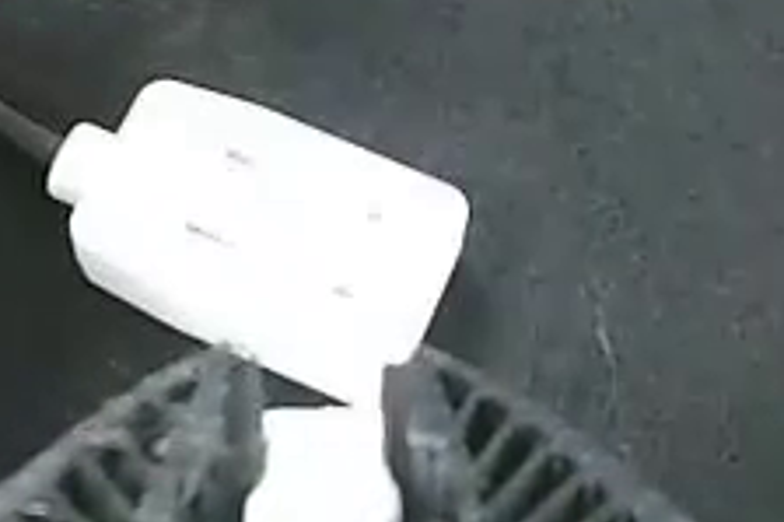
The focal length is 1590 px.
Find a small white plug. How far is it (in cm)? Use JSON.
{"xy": [281, 243], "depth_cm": 20.6}
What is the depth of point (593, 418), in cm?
22.3
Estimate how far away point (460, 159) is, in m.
0.234
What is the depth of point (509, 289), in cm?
22.8
